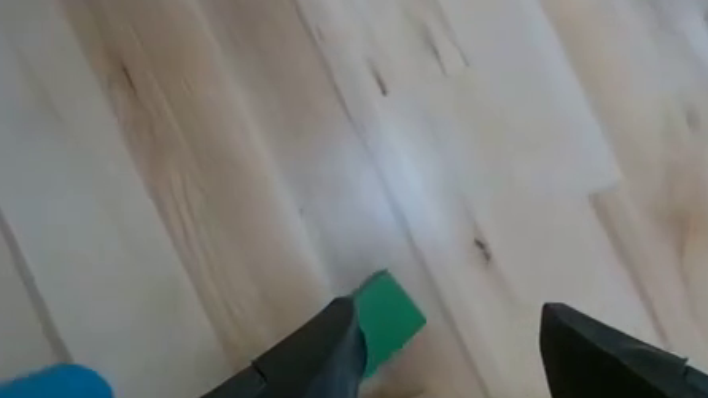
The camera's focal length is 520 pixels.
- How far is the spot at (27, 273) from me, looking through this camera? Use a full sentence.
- The distance from the camera to the spot at (27, 273) is 17.9 cm.
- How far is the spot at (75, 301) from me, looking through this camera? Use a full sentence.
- The distance from the camera to the spot at (75, 301) is 17.9 cm.
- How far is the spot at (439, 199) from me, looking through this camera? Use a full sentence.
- The distance from the camera to the spot at (439, 199) is 20.0 cm.
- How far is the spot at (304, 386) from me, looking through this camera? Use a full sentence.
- The distance from the camera to the spot at (304, 386) is 6.8 cm.
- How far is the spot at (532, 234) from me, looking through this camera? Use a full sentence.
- The distance from the camera to the spot at (532, 234) is 20.2 cm.
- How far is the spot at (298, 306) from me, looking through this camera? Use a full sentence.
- The distance from the camera to the spot at (298, 306) is 18.7 cm.
